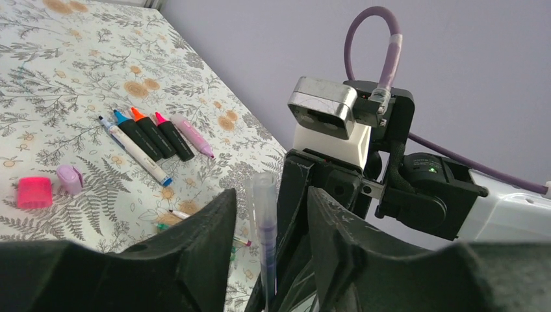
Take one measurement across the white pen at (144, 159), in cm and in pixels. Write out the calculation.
True size ≈ 14.0 cm
Endpoints: (99, 116), (169, 184)
Size in the image = √((169 - 99)² + (184 - 116)²) = 98 px
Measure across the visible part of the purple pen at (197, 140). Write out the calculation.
True size ≈ 10.4 cm
Endpoints: (173, 114), (213, 158)
Size in the image = √((213 - 173)² + (158 - 114)²) = 59 px
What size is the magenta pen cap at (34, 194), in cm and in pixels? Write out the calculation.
True size ≈ 3.3 cm
Endpoints: (34, 177), (34, 208)
Size in the image = 208 - 177 = 31 px
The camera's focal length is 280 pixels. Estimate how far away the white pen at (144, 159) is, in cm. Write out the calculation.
Distance = focal length × true size / size in the image = 280 × 14.0 / 98 = 40.0 cm
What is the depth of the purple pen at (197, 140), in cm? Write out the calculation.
Distance = focal length × true size / size in the image = 280 × 10.4 / 59 = 49.4 cm
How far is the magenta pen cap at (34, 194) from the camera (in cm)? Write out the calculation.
Distance = focal length × true size / size in the image = 280 × 3.3 / 31 = 29.8 cm
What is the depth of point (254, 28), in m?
0.643
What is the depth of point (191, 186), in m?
0.438
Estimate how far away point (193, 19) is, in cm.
69.7
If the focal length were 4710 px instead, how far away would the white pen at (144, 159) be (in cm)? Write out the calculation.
Distance = focal length × true size / size in the image = 4710 × 14.0 / 98 = 672.9 cm
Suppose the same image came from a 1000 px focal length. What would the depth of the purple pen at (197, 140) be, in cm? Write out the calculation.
Distance = focal length × true size / size in the image = 1000 × 10.4 / 59 = 176.3 cm
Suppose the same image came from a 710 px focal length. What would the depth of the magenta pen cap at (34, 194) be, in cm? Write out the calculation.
Distance = focal length × true size / size in the image = 710 × 3.3 / 31 = 75.6 cm
